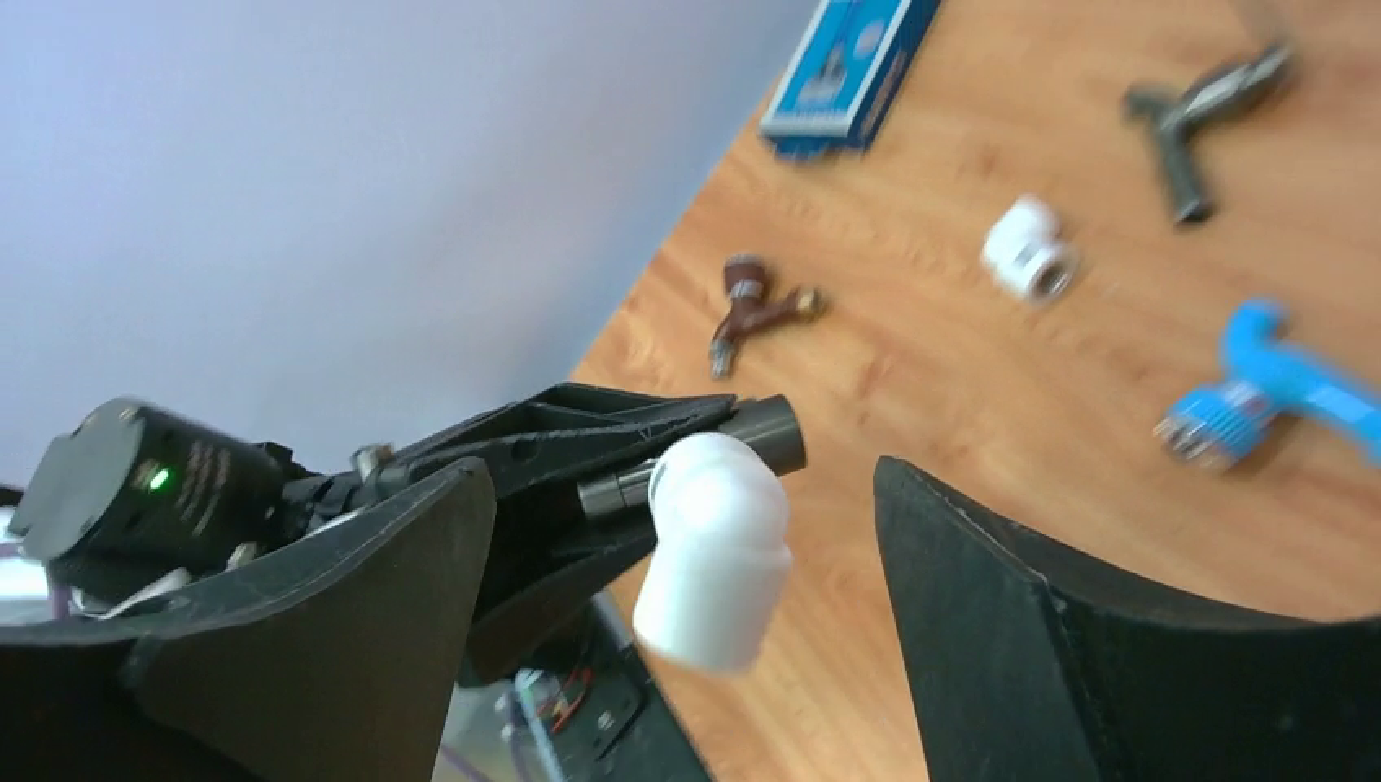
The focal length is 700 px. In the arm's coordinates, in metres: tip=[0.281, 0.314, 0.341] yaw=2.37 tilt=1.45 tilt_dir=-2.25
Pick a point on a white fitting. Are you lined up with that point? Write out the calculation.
White fitting: at (717, 496)
Where the gripper would land if lowered vertically: (732, 507)
Gap right in the picture ~ -0.003 m
Gap up in the picture ~ 0.004 m
Picture right, in the arm's axes = (cos(yaw), sin(yaw)) = (cos(2.37), sin(2.37)) = (-0.717, 0.697)
Picture up, in the arm's axes = (-sin(yaw), cos(yaw)) = (-0.697, -0.717)
Move = gap right * picture right + gap up * picture up = -0.003 * (-0.717, 0.697) + 0.004 * (-0.697, -0.717) = (-0.001, -0.005) m
Target = tip + move = (0.281, 0.314) + (-0.001, -0.005) = (0.280, 0.309) m
Length of the move = sqrt((-0.001)**2 + (-0.005)**2) = 0.005 m
Lined up (within 0.02 m)? 0.005 < 0.02, so yes
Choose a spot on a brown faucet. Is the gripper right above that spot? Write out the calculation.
Brown faucet: at (754, 316)
Where the gripper would land if lowered vertically: (732, 507)
Gap right in the picture ~ -0.164 m, after correcting for the viewing angle (in raw pixels, the point is right of the landing spot)
Gap up in the picture ~ 0.292 m
Picture right, in the arm's axes = (cos(yaw), sin(yaw)) = (cos(2.37), sin(2.37)) = (-0.717, 0.697)
Picture up, in the arm's axes = (-sin(yaw), cos(yaw)) = (-0.697, -0.717)
Move = gap right * picture right + gap up * picture up = -0.164 * (-0.717, 0.697) + 0.292 * (-0.697, -0.717) = (-0.086, -0.324) m
Target = tip + move = (0.281, 0.314) + (-0.086, -0.324) = (0.195, -0.010) m
Length of the move = sqrt((-0.086)**2 + (-0.324)**2) = 0.335 m
Lined up (within 0.02 m)? 0.335 >= 0.02, so no
